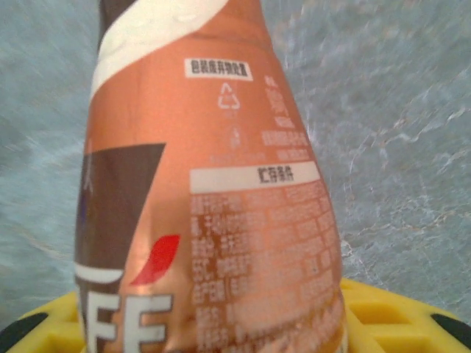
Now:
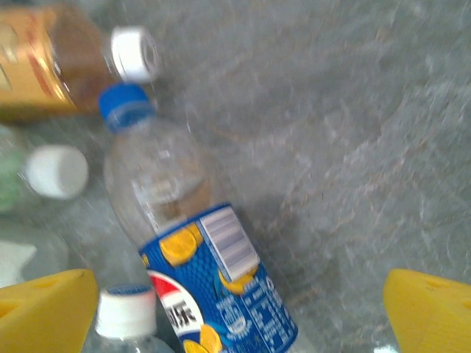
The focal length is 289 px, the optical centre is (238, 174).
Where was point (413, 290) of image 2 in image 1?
on the gripper
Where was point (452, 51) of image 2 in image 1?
[336, 198]
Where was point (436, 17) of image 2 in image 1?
[329, 153]
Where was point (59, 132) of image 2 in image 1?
out of view
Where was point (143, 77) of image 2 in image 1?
out of view
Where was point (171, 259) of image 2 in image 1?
out of view
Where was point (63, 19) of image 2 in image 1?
out of view
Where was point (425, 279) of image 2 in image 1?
on the gripper
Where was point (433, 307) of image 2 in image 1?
on the gripper
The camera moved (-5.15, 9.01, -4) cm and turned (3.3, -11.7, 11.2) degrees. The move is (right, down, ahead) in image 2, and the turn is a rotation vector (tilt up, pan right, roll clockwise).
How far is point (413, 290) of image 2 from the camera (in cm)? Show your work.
Match in image 1: it moves with the camera, so can't triangulate
Depth ≈ 7.8 cm
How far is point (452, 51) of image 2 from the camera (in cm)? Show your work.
Match in image 1: (336, 198)
Lens distortion: small
Corrected for the turn = (336, 198) rotated by (-3.3, 11.7, -11.2) degrees = (413, 190)
Disparity in y = 190 - 51 = 139 px
Pixels from centre = 190 - 174 = 16 px
Depth = (focal length · move down - pixels from centre · move ahead) / disparity = (289 · 9.01 - 16 · (-4)) / 139 = (2603.89 - (-64)) / 139 = 2667.89 / 139 = 19.2 cm
